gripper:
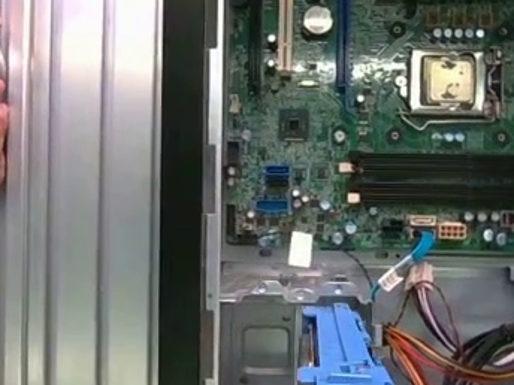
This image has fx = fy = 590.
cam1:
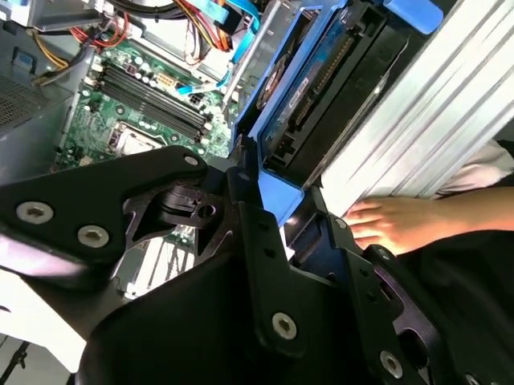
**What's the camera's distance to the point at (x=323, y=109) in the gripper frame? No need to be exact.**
I'd estimate 421 millimeters.

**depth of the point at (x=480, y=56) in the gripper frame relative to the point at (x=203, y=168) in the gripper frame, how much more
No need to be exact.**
137 millimeters more distance.

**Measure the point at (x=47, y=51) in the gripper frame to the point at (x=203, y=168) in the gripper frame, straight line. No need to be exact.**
Around 253 millimeters, point to point.

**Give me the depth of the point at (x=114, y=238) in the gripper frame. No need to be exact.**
Its depth is about 449 millimeters.

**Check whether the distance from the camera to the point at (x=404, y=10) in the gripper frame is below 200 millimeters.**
no

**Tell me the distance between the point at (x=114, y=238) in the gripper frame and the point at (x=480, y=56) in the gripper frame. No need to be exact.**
Best guess: 295 millimeters.

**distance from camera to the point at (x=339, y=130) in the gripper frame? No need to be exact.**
It's about 419 millimeters away.

